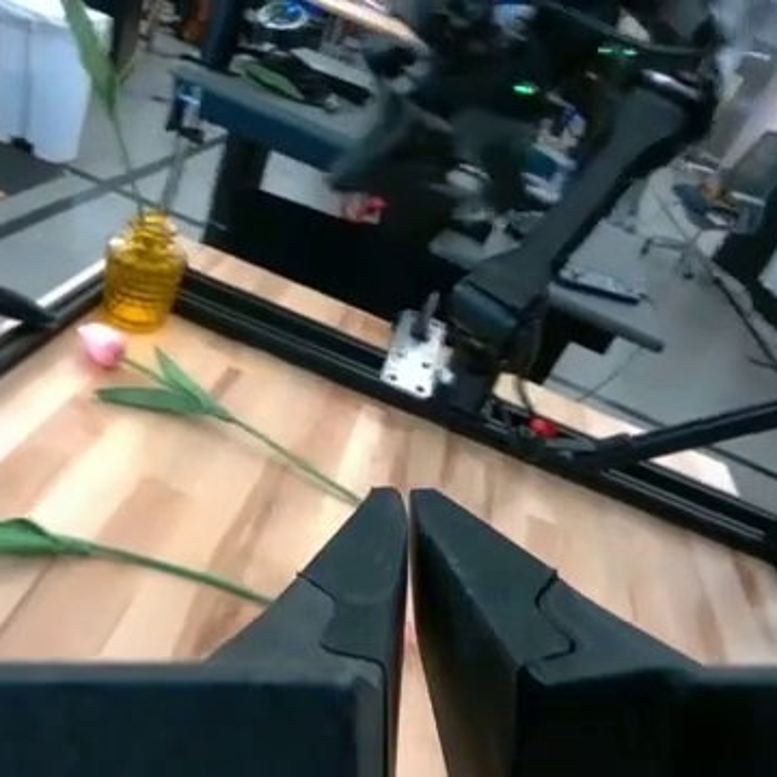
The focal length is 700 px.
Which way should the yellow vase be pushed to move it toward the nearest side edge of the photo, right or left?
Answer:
Left
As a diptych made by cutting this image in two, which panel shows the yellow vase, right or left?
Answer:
Left
